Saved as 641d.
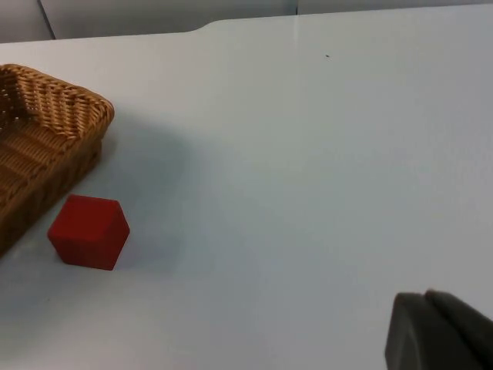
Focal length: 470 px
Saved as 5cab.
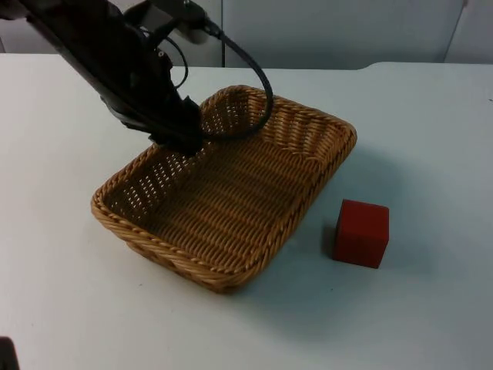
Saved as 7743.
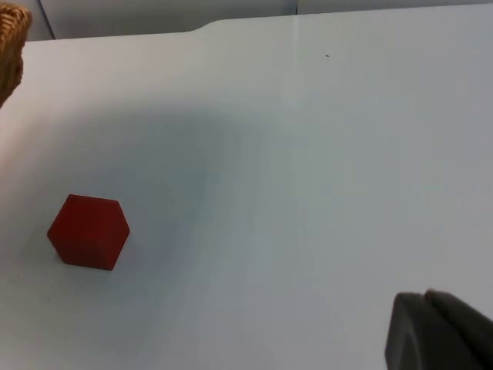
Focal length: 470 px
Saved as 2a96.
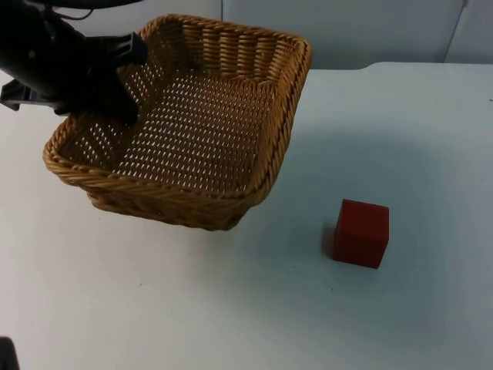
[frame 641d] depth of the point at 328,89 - 0.617 metres.
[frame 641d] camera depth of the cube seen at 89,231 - 0.420 metres.
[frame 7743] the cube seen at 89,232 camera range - 0.419 metres.
